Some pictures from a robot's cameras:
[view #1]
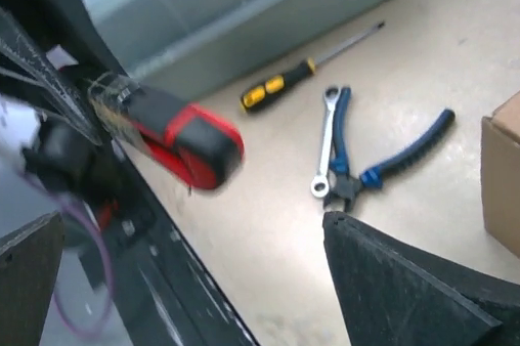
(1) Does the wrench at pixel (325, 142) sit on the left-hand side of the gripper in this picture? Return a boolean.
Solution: False
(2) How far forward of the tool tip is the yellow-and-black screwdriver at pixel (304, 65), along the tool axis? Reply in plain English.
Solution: 13.7in more.
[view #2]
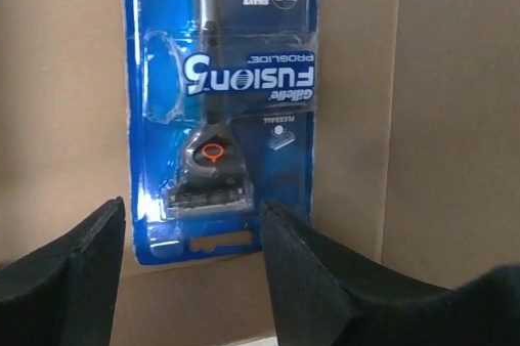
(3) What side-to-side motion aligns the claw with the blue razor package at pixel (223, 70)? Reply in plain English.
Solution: 0.5in right.
